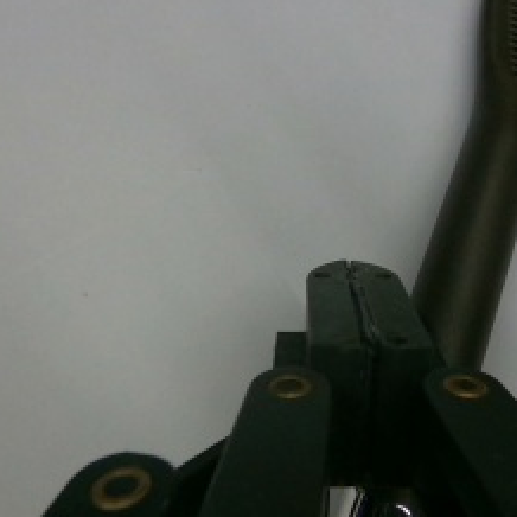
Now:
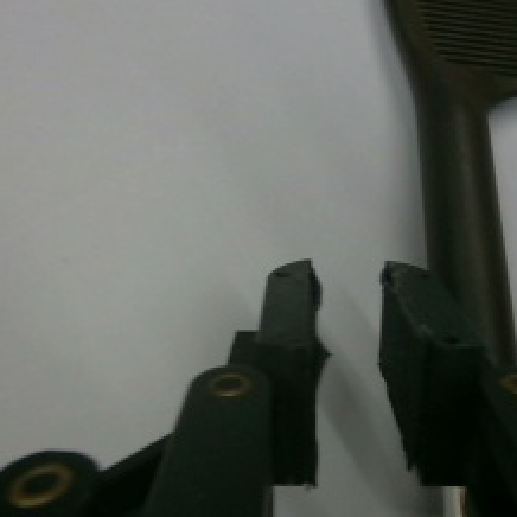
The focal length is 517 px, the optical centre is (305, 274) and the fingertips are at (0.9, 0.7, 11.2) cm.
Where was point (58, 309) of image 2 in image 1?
[77, 344]
